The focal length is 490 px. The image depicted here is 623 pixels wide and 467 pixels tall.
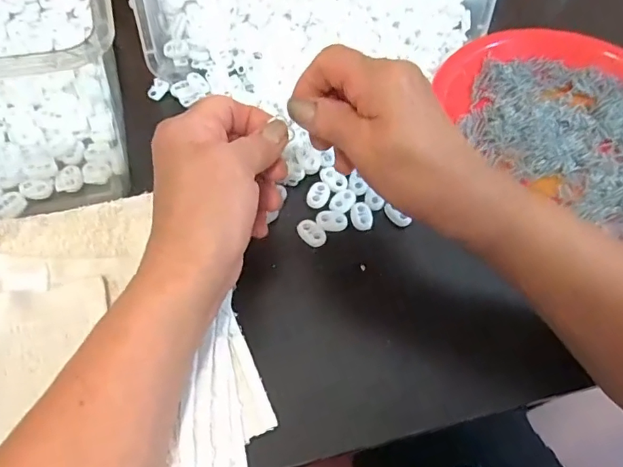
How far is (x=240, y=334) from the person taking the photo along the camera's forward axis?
30.6 centimetres

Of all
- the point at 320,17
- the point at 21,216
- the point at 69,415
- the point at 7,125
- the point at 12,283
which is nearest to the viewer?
the point at 69,415

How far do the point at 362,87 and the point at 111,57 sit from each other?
0.855 feet

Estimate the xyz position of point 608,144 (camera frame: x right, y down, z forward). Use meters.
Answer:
(0.244, -0.074, 0.407)

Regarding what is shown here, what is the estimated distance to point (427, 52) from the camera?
441 millimetres

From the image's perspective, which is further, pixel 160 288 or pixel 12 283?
pixel 12 283

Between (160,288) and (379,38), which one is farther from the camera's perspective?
(379,38)

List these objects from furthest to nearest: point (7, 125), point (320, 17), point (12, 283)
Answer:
point (320, 17)
point (7, 125)
point (12, 283)

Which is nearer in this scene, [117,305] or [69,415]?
[69,415]

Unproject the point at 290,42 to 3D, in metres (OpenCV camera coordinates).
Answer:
(-0.017, -0.160, 0.415)

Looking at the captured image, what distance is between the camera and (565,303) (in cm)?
26.4

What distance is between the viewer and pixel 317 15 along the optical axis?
0.417 metres

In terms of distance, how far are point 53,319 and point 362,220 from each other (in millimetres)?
209

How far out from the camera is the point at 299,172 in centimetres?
37.3

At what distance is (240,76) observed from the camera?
1.358ft

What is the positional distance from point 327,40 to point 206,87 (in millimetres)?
109

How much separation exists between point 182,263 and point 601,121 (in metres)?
0.373

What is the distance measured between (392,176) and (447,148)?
3.1 cm

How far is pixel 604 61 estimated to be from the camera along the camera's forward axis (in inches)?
17.26

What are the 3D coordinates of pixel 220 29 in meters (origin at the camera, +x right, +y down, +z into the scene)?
(-0.077, -0.172, 0.415)

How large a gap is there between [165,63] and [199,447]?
30.7cm

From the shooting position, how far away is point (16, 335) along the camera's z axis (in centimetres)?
28.6

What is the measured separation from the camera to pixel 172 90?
1.359ft
